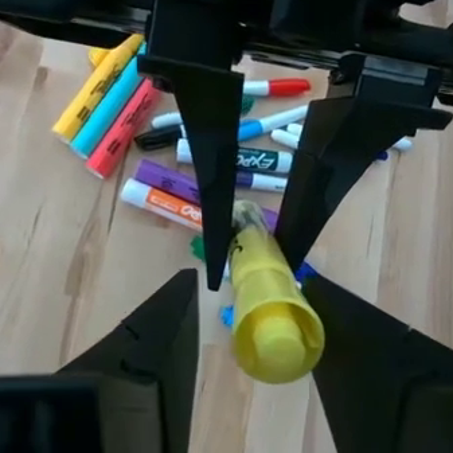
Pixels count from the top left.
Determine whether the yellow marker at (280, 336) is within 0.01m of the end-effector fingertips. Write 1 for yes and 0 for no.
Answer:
0
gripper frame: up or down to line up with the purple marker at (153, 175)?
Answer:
Down.
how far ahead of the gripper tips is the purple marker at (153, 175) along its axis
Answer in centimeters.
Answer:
22.8cm.
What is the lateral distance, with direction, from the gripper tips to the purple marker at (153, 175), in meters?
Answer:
Left 0.059m.
